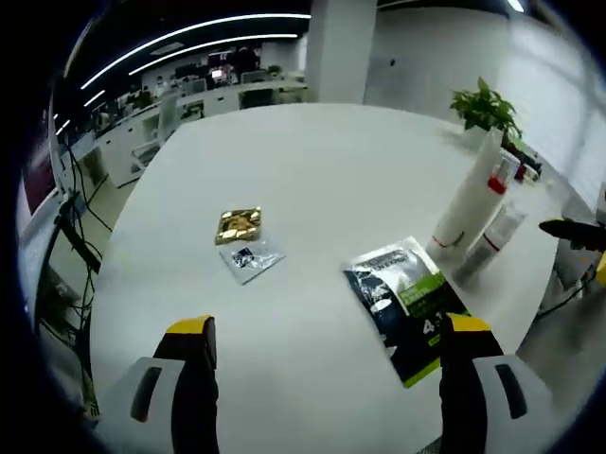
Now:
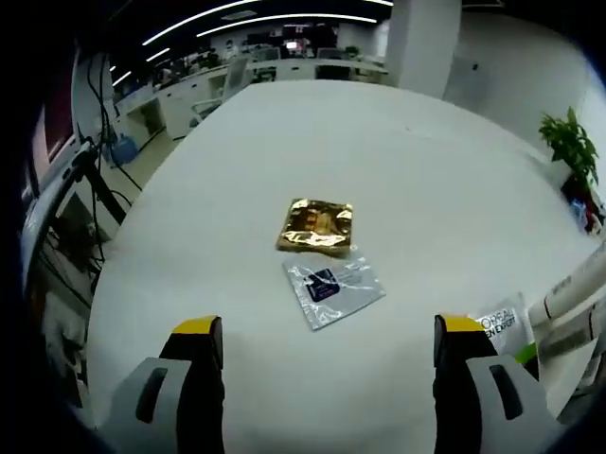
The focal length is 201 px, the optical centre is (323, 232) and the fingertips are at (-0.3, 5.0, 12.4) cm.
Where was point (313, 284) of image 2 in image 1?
[238, 258]
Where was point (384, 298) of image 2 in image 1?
[285, 258]
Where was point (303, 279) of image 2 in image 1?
[232, 257]
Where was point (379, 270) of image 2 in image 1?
[281, 243]
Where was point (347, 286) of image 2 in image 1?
[259, 255]
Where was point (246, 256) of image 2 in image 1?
[197, 253]
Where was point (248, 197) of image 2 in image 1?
[193, 218]
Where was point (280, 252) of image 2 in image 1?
[217, 245]
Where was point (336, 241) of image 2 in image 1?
[250, 231]
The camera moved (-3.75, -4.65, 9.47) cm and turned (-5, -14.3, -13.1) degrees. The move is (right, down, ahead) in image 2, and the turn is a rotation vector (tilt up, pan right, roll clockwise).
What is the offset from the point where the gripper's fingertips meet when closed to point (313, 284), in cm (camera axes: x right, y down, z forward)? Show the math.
In image 1: (238, 258)
Lens distortion: small
Corrected for the turn = (238, 258) rotated by (5, 14.3, 13.1) degrees = (291, 226)
Parallax in y = 226 - 284 = -58 px
Pixels from centre = 226 - 232 = -6 px
Depth = (focal length * move down - pixels from centre * move ahead) / parallax = (201 * (-4.65) - (-6) * 9.47) / (-58) = (-934.65 - (-56.82)) / (-58) = -877.83 / (-58) = 15.1 cm
Right of the camera = (x - centre x) * depth / focal length = (313 - 323) * 15.1 / 201 = -0.8 cm
Down from the camera = (y - centre y) * depth / focal length = (284 - 232) * 15.1 / 201 = 3.9 cm
From the fingertips = (right, down, depth) - fingertips = (-0.8, 3.9, 15.1) - (-0.3, 5.0, 12.4) = (-0.5, -1.1, 2.7) cm
Is that point where the fingertips would close? no
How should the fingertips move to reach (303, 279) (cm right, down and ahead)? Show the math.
In image 1: (232, 257)
Lens distortion: small
Corrected for the turn = (232, 257) rotated by (5, 14.3, 13.1) degrees = (286, 224)
Parallax in y = 224 - 279 = -55 px
Pixels from centre = 224 - 232 = -8 px
Depth = (focal length * move down - pixels from centre * move ahead) / parallax = (201 * (-4.65) - (-8) * 9.47) / (-55) = (-934.65 - (-75.76)) / (-55) = -858.89 / (-55) = 15.6 cm
Right of the camera = (x - centre x) * depth / focal length = (303 - 323) * 15.6 / 201 = -1.6 cm
Down from the camera = (y - centre y) * depth / focal length = (279 - 232) * 15.6 / 201 = 3.6 cm
From the fingertips = (right, down, depth) - fingertips = (-1.6, 3.6, 15.6) - (-0.3, 5.0, 12.4) = (-1.3, -1.4, 3.2) cm
Is that point where the fingertips would close? no
